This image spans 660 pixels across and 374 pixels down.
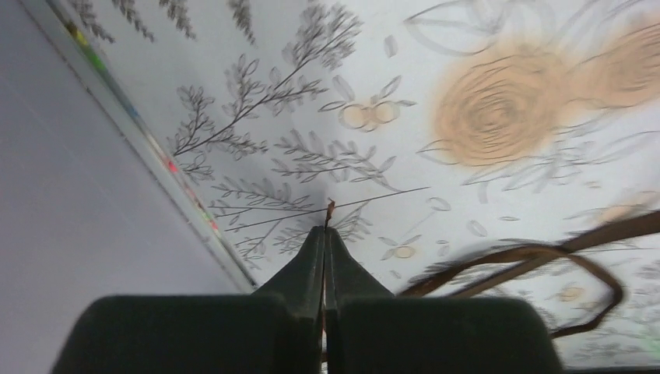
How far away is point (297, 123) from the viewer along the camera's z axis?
11.7cm

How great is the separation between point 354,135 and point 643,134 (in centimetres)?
10.0

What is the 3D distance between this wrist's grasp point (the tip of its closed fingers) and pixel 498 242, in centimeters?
8.0

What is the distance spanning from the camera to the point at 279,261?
0.559 ft

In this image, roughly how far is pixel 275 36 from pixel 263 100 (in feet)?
0.07

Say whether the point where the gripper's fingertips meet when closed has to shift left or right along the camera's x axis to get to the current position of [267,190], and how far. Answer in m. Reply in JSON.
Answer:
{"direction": "left", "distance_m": 0.024}

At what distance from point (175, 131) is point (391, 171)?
0.08 meters

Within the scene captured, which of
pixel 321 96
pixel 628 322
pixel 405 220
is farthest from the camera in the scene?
pixel 628 322

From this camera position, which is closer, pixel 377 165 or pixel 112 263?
pixel 377 165

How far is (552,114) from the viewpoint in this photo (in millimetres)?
111

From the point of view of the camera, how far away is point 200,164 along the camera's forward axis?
130mm

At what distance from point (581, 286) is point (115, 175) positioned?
0.758ft

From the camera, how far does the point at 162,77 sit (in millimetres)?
108

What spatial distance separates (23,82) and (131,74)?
0.126 ft

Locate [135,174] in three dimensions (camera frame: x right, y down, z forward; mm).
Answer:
(-80, -6, 135)

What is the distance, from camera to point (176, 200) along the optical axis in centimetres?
14.4

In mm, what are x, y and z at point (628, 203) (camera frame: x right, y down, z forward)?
(122, 5, 136)

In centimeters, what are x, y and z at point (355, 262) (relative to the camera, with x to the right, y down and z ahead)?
(0.7, 2.2, 10.2)

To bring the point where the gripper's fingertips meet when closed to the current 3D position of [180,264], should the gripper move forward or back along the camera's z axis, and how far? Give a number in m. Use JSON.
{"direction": "forward", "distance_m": 0.026}

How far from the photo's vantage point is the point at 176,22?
0.316 ft

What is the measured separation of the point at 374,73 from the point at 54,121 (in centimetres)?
11.6

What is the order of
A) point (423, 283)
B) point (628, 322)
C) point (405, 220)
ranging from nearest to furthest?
1. point (405, 220)
2. point (423, 283)
3. point (628, 322)

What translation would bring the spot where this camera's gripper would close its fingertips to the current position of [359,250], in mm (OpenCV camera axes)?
(16, 10, 12)

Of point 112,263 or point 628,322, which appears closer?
point 112,263

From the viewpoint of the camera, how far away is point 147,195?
0.470ft

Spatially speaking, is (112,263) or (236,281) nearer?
(112,263)

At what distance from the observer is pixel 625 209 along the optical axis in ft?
0.45
